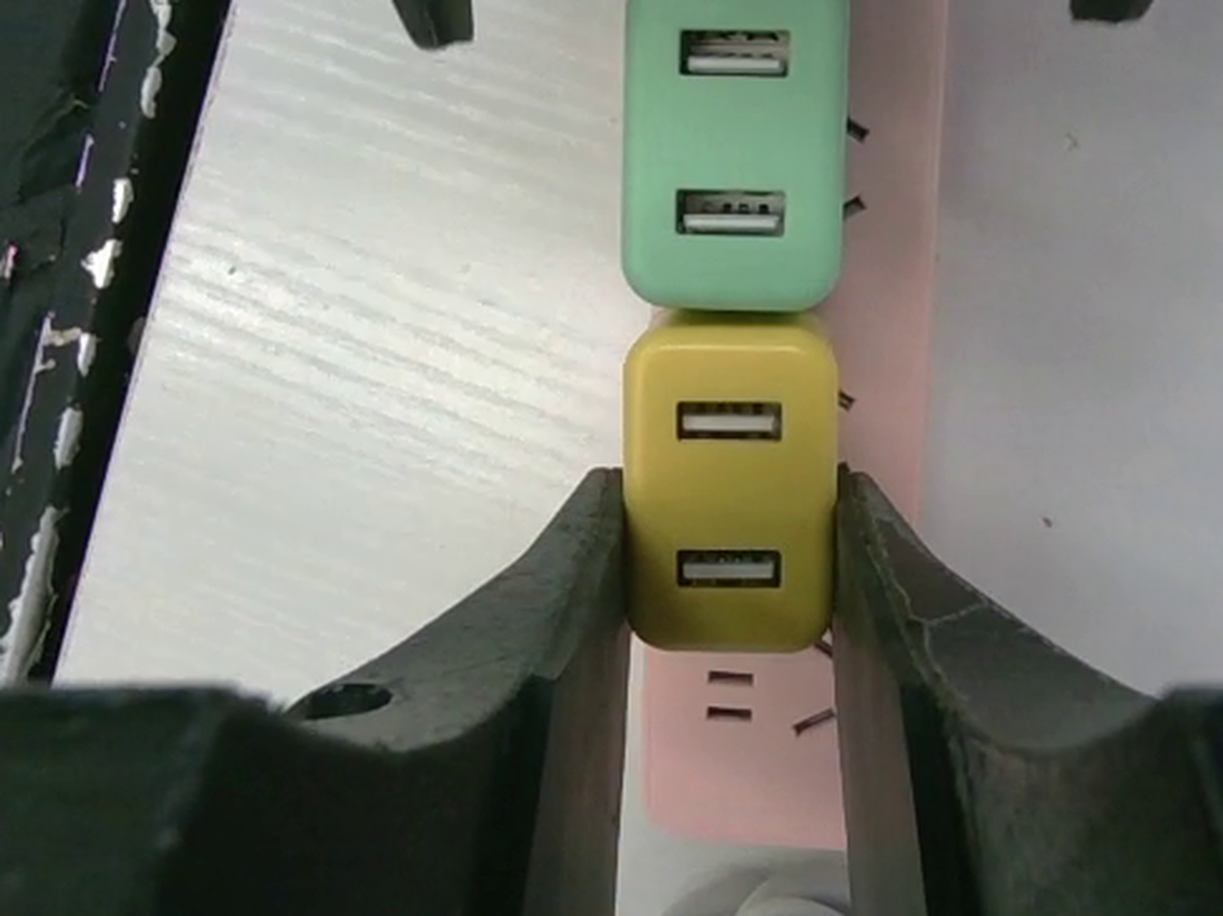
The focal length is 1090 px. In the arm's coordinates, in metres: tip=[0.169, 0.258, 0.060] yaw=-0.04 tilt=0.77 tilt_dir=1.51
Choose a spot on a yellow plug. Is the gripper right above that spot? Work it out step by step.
Yellow plug: at (730, 377)
Where the gripper would land: (731, 490)
Offset right in the image ≈ 0.000 m
Offset up in the image ≈ 0.018 m
Image right, in the arm's axes = (cos(yaw), sin(yaw)) = (cos(-0.04), sin(-0.04)) = (0.999, -0.040)
Image up, in the arm's axes = (-sin(yaw), cos(yaw)) = (0.040, 0.999)
Move = offset right × image right + offset up × image up = 0.000 × (0.999, -0.040) + 0.018 × (0.040, 0.999) = (0.001, 0.018) m
New position = tip + move = (0.169, 0.258) + (0.001, 0.018) = (0.170, 0.276) m
Length of the move = √(0.001² + 0.018²) = 0.018 m
Lined up (within 0.02 m)? 0.018 < 0.02, so yes
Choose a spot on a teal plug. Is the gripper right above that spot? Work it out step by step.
Teal plug: at (737, 16)
Where the gripper would land: (731, 490)
Offset right in the image ≈ 0.001 m
Offset up in the image ≈ 0.058 m
Image right, in the arm's axes = (cos(yaw), sin(yaw)) = (cos(-0.04), sin(-0.04)) = (0.999, -0.040)
Image up, in the arm's axes = (-sin(yaw), cos(yaw)) = (0.040, 0.999)
Move = offset right × image right + offset up × image up = 0.001 × (0.999, -0.040) + 0.058 × (0.040, 0.999) = (0.003, 0.058) m
New position = tip + move = (0.169, 0.258) + (0.003, 0.058) = (0.172, 0.316) m
Length of the move = √(0.003² + 0.058²) = 0.058 m
Lined up (within 0.02 m)? 0.058 ≥ 0.02, so no
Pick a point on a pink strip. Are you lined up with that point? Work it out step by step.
Pink strip: at (737, 773)
Where the gripper would land: (731, 490)
Offset right in the image ≈ 0.002 m
Offset up in the image ≈ -0.066 m
Image right, in the arm's axes = (cos(yaw), sin(yaw)) = (cos(-0.04), sin(-0.04)) = (0.999, -0.040)
Image up, in the arm's axes = (-sin(yaw), cos(yaw)) = (0.040, 0.999)
Move = offset right × image right + offset up × image up = 0.002 × (0.999, -0.040) + (-0.066) × (0.040, 0.999) = (-0.001, -0.066) m
New position = tip + move = (0.169, 0.258) + (-0.001, -0.066) = (0.168, 0.192) m
Length of the move = √((-0.001)² + (-0.066)²) = 0.066 m
Lined up (within 0.02 m)? 0.066 ≥ 0.02, so no
